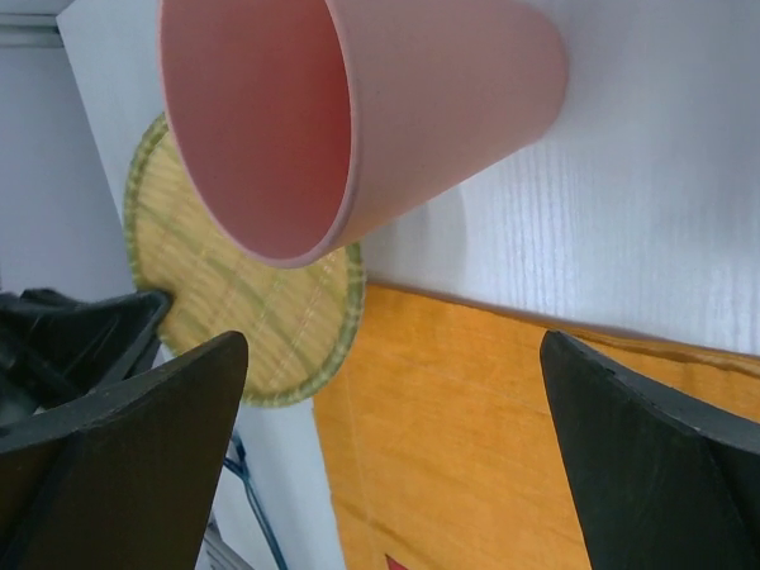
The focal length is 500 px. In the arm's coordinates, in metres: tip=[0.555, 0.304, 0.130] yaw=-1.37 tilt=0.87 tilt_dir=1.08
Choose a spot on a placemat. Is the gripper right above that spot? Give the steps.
Placemat: at (297, 316)
Where the gripper would land: (553, 254)
Gap right in the picture ≈ -0.109 m
Gap up in the picture ≈ -0.044 m
Picture right, in the arm's axes = (cos(yaw), sin(yaw)) = (cos(-1.37), sin(-1.37)) = (0.199, -0.980)
Picture up, in the arm's axes = (-sin(yaw), cos(yaw)) = (0.980, 0.199)
Move = gap right × picture right + gap up × picture up = -0.109 × (0.199, -0.980) + (-0.044) × (0.980, 0.199) = (-0.065, 0.098) m
Goal = tip + move = (0.555, 0.304) + (-0.065, 0.098) = (0.490, 0.402) m
Length of the move = √((-0.065)² + 0.098²) = 0.118 m
Lined up (within 0.02 m)? 0.118 ≥ 0.02, so no
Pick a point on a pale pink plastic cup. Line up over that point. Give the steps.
Pale pink plastic cup: at (336, 91)
Where the gripper would land: (553, 254)
Gap right in the picture ≈ -0.062 m
Gap up in the picture ≈ 0.069 m
Picture right, in the arm's axes = (cos(yaw), sin(yaw)) = (cos(-1.37), sin(-1.37)) = (0.199, -0.980)
Picture up, in the arm's axes = (-sin(yaw), cos(yaw)) = (0.980, 0.199)
Move = gap right × picture right + gap up × picture up = -0.062 × (0.199, -0.980) + 0.069 × (0.980, 0.199) = (0.055, 0.074) m
Goal = tip + move = (0.555, 0.304) + (0.055, 0.074) = (0.610, 0.378) m
Length of the move = √(0.055² + 0.074²) = 0.092 m
Already lined up (within 0.02 m)? 0.092 ≥ 0.02, so no
